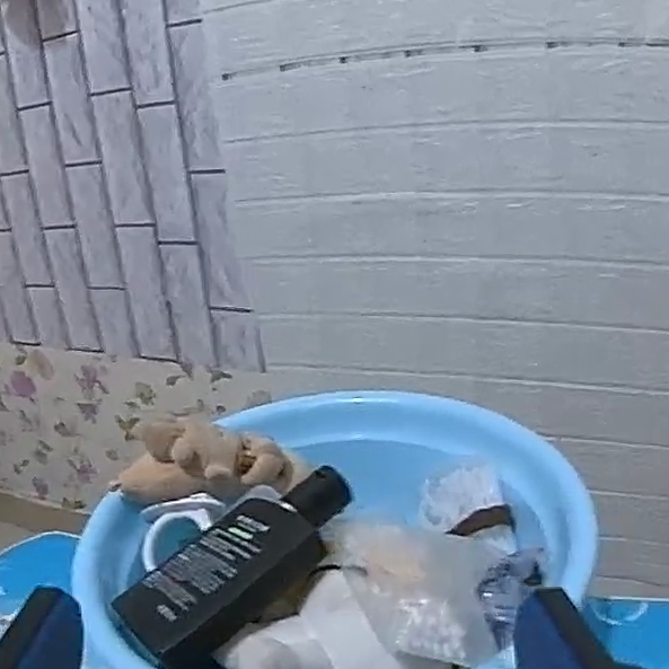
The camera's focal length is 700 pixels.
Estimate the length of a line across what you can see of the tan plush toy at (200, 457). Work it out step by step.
Actual span ≈ 8.8 cm
Opposite edges: (132, 462), (289, 451)
Span in the image = √((289 - 132)² + (462 - 451)²) = 157 px
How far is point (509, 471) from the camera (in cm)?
36.9
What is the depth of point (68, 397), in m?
1.166
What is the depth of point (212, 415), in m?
1.038
